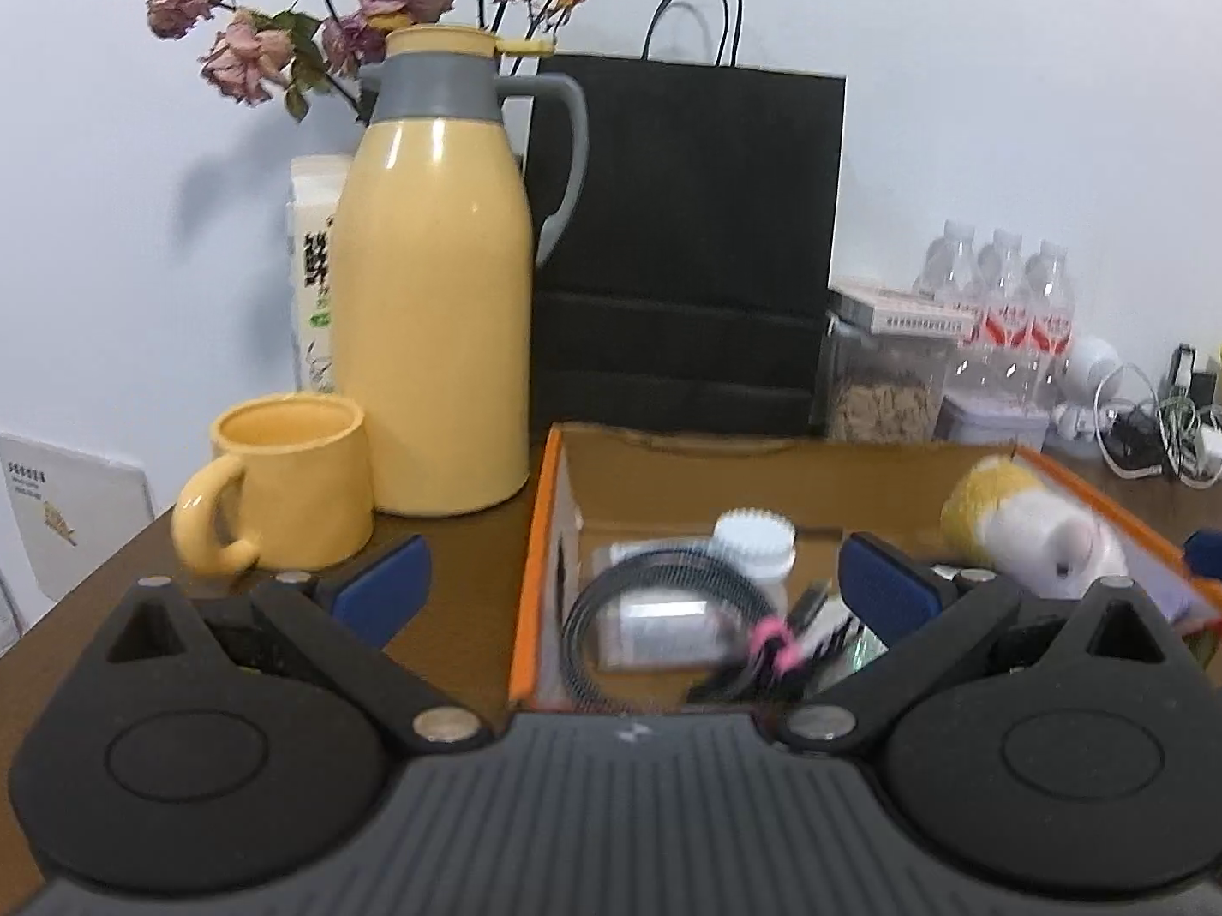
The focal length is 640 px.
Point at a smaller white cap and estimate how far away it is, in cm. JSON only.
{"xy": [757, 541], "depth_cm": 27.1}
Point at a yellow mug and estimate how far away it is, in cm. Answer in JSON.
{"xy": [290, 482], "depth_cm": 29.3}
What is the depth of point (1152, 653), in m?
0.061
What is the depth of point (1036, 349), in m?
0.565
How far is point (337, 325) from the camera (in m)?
0.367
